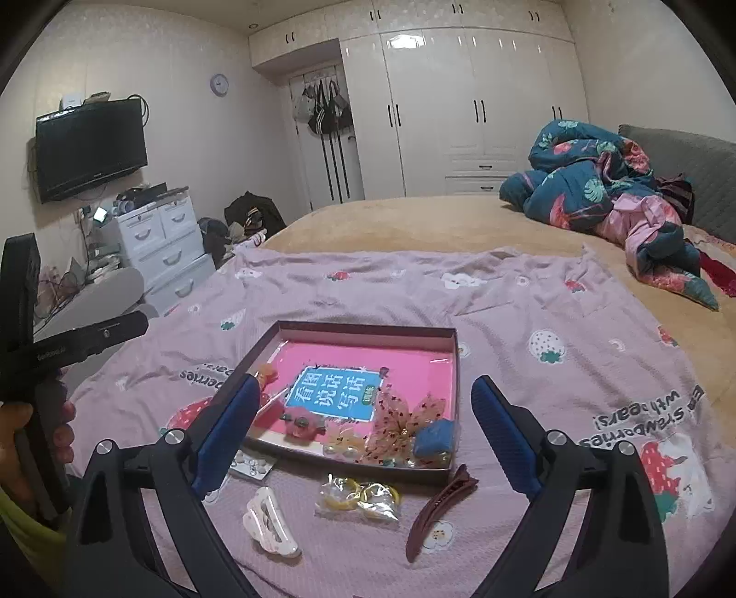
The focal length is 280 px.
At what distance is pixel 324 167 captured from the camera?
10.323 ft

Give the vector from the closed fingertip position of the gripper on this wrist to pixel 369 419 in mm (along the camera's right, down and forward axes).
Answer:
(3, 107, 196)

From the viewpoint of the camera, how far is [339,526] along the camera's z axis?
20.5 centimetres

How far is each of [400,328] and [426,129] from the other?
96.71 inches

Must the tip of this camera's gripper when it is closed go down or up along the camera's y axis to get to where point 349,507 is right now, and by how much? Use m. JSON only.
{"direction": "down", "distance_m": 0.156}

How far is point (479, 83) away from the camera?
6.025 feet

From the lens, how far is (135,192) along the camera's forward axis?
3.639 feet

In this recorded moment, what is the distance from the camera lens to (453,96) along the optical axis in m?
1.970

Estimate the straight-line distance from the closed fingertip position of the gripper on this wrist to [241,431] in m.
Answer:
0.063

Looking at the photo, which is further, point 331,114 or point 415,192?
point 331,114

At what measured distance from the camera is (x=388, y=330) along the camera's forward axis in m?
0.434

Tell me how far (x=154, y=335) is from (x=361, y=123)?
254.5cm

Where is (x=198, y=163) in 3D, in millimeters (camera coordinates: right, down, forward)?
(-1325, -1106, 1756)

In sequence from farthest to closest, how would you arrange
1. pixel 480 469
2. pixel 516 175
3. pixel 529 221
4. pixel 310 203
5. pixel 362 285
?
1. pixel 310 203
2. pixel 516 175
3. pixel 529 221
4. pixel 362 285
5. pixel 480 469

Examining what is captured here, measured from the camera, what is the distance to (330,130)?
285.8cm

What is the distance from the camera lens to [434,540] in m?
0.178

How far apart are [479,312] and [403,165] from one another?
2.358 meters

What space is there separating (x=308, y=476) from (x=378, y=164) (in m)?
2.683

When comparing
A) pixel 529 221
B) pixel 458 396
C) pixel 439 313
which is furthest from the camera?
pixel 529 221

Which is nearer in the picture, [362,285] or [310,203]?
[362,285]

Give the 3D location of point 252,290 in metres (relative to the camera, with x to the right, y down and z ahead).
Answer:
(-0.283, -0.031, 0.671)

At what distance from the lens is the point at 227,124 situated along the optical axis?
1983mm

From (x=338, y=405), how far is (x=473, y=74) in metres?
2.828

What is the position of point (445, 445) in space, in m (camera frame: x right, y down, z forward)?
(0.072, 0.130, 0.227)

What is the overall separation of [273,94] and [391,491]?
12.145ft

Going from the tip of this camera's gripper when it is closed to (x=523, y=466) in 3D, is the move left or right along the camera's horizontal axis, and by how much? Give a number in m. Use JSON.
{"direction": "right", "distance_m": 0.045}
